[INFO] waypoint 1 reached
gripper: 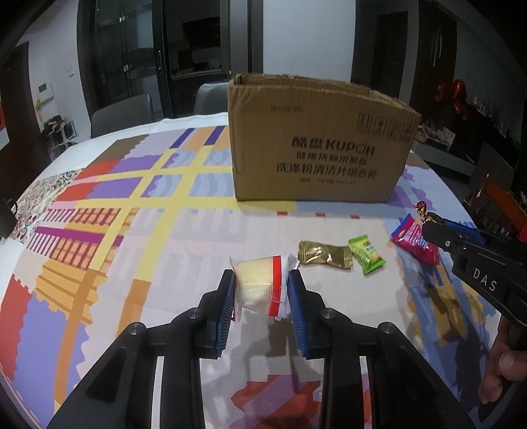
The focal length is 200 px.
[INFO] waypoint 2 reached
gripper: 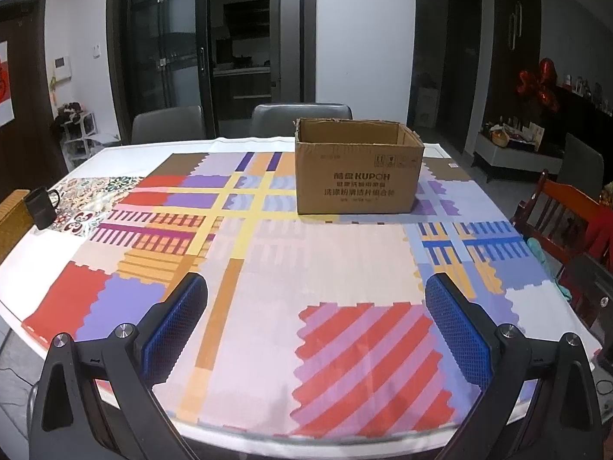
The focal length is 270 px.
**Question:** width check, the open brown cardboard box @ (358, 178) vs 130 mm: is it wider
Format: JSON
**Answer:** {"result": true}

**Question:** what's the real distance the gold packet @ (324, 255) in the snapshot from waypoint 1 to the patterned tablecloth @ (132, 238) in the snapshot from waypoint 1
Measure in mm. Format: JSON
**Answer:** {"result_mm": 235}

